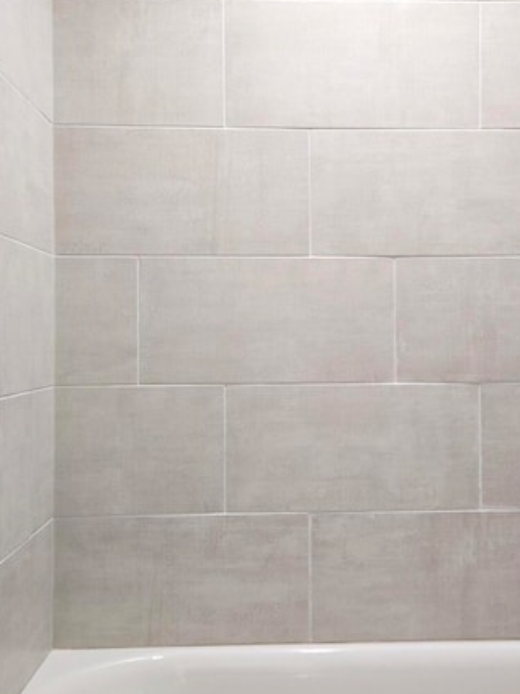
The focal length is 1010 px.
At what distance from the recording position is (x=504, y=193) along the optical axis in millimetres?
2364

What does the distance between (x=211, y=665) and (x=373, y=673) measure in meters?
0.36

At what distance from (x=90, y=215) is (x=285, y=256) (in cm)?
46

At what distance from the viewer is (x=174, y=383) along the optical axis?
238 centimetres

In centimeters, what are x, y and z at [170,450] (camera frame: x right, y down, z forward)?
(-21, 24, 238)

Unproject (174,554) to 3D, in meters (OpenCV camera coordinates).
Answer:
(-0.20, 0.48, 2.38)

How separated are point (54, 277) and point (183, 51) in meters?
0.60

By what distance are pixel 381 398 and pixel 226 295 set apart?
1.44ft

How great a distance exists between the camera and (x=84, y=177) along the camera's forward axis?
2.38 m

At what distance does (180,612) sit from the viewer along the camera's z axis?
239cm

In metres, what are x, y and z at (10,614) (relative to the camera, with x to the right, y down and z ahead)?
(-0.49, 0.52, 2.02)

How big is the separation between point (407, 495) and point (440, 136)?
2.79 feet

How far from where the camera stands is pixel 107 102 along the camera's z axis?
237cm

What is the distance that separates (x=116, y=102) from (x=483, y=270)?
94cm

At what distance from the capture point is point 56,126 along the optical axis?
7.79 ft

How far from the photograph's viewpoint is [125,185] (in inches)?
93.5

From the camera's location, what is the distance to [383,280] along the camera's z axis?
2.37 m

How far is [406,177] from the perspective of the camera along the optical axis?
2.36 meters
